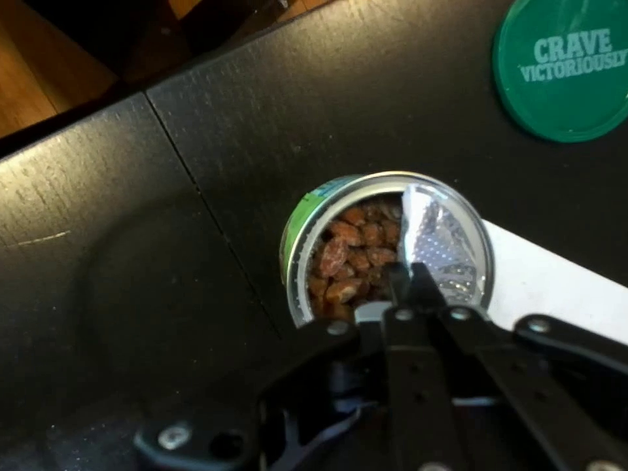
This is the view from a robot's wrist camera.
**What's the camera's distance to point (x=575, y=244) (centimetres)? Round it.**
26

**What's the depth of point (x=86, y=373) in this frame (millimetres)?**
242

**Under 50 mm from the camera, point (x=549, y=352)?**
nope

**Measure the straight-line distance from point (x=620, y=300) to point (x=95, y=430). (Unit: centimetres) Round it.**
29

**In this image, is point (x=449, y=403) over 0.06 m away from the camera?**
yep

